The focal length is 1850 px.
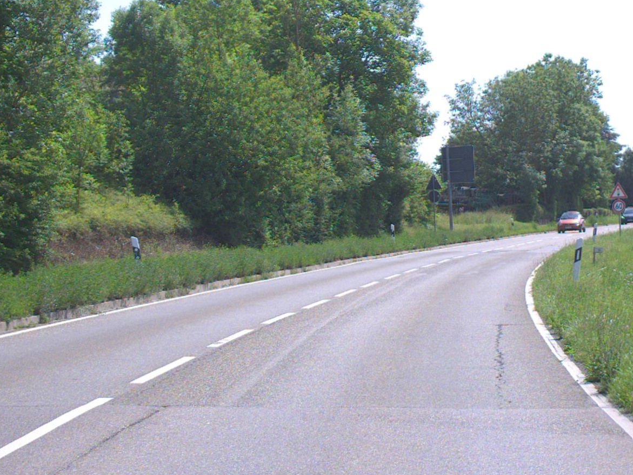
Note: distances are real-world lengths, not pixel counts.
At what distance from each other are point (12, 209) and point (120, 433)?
26490 millimetres

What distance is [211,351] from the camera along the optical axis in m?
19.5

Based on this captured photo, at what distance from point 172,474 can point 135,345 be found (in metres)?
9.94

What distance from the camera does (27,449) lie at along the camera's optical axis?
11706mm

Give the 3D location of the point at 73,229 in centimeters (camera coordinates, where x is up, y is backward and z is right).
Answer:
(20, -4693, -612)

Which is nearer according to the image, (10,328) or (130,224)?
(10,328)

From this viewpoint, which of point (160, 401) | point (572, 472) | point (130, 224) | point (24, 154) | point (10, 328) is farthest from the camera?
point (130, 224)

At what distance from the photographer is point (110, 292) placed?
97.7ft

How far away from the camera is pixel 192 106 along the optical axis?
6162 centimetres

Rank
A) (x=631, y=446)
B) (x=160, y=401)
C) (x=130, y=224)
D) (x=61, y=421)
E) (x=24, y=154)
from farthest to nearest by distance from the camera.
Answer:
1. (x=130, y=224)
2. (x=24, y=154)
3. (x=160, y=401)
4. (x=61, y=421)
5. (x=631, y=446)

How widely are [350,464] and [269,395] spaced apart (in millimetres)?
4327

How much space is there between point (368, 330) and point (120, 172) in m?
34.2

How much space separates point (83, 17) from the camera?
41.1 metres

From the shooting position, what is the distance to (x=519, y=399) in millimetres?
14914

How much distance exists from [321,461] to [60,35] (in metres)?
32.8

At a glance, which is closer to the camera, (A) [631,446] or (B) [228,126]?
(A) [631,446]

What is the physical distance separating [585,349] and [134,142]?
127 ft

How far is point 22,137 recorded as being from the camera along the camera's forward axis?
41.0 metres

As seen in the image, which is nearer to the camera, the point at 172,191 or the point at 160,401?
the point at 160,401

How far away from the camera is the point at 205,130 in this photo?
61118 millimetres

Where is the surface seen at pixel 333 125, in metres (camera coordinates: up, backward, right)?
(4.22, -70.51, 0.63)

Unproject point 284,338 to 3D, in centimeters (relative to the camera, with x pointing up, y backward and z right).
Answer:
(-116, -2158, -37)

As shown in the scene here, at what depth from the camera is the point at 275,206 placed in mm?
65636
